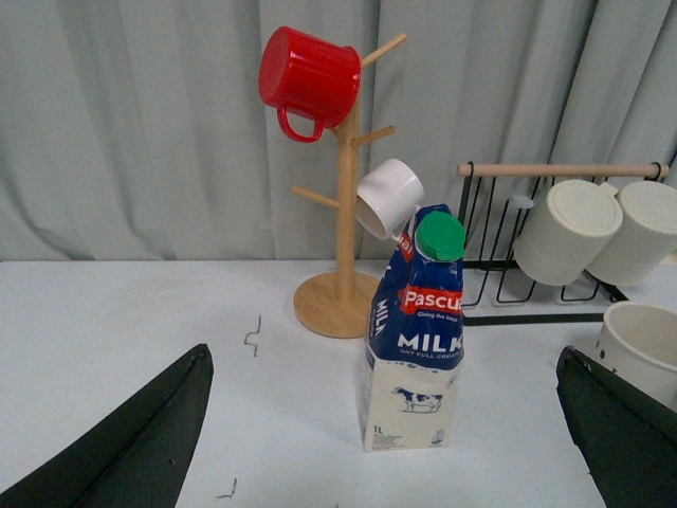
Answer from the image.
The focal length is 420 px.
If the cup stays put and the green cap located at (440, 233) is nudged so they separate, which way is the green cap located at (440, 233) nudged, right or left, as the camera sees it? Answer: Left.
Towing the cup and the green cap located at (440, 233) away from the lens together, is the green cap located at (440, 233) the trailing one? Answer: Yes.
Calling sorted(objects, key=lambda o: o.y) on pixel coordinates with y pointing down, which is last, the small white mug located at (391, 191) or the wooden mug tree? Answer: The wooden mug tree.
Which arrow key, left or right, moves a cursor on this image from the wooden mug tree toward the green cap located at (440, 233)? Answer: Right.
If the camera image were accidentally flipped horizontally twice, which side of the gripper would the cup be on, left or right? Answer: Right.
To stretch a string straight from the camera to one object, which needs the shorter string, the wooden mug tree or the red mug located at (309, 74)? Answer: The red mug.
